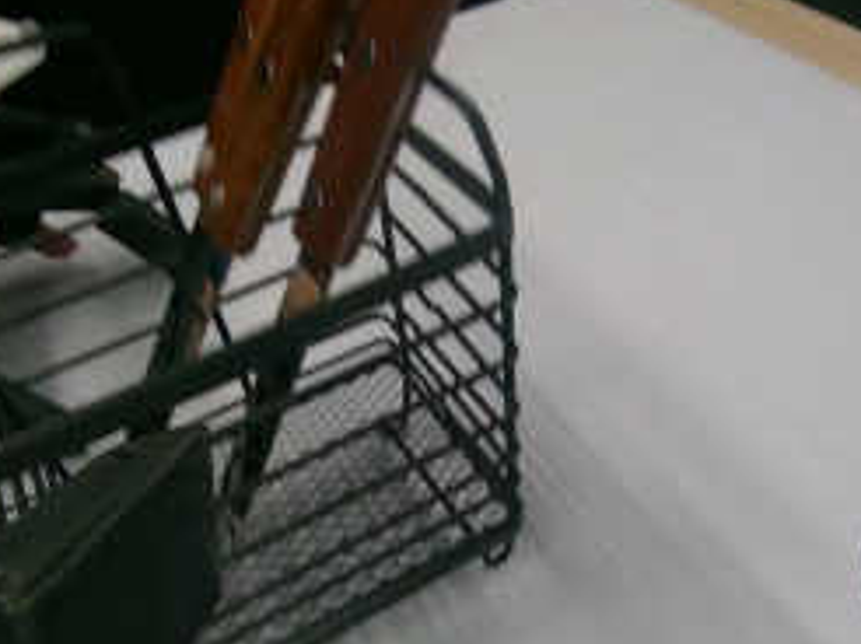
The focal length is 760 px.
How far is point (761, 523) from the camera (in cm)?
23.7
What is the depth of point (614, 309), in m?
0.30
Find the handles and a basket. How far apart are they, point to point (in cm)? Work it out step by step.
Handles: at (365, 89), depth ≈ 12.7 cm
Basket: at (428, 267), depth ≈ 13.0 cm
Difference in the image plane ≈ 3.1 cm
Depth difference = 13.0 - 12.7 = 0.3 cm
Distance = √(difference in the image plane² + depth difference²) = √(3.1² + 0.3²) = 3.1 cm
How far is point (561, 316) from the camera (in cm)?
30.1
